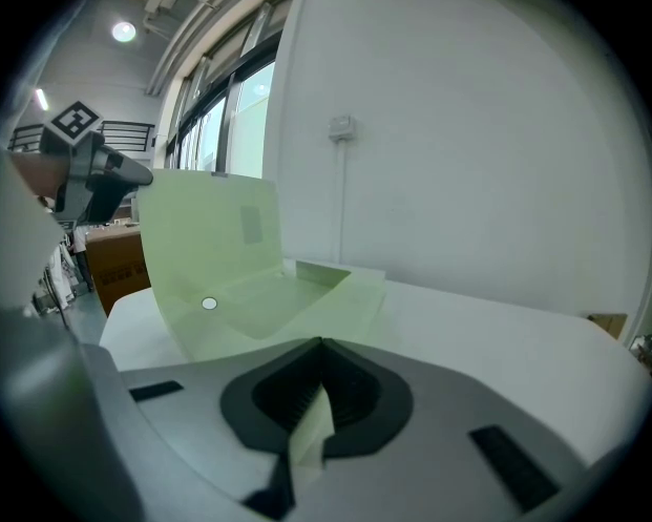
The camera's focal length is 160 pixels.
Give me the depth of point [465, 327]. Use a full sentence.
In camera coordinates, point [465, 327] has a depth of 9 inches.
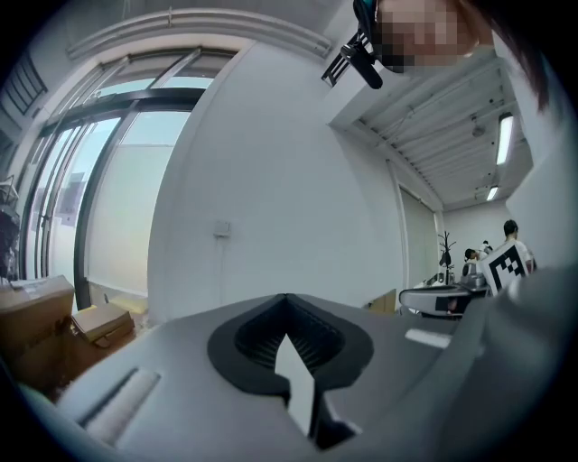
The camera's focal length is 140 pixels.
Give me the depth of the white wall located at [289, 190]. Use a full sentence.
In camera coordinates, the white wall located at [289, 190] has a depth of 34 inches.
